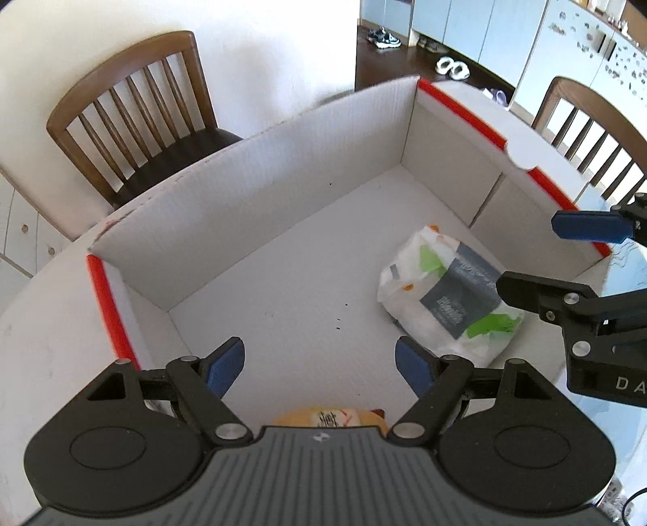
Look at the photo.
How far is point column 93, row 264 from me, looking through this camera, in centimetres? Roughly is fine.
14 centimetres.

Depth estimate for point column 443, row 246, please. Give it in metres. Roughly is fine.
0.20 metres.

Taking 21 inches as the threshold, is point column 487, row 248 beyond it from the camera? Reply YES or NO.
NO.

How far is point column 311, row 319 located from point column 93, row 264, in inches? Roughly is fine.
6 inches.

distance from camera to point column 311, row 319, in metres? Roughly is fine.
0.23 metres.

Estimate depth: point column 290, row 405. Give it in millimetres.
204 millimetres.

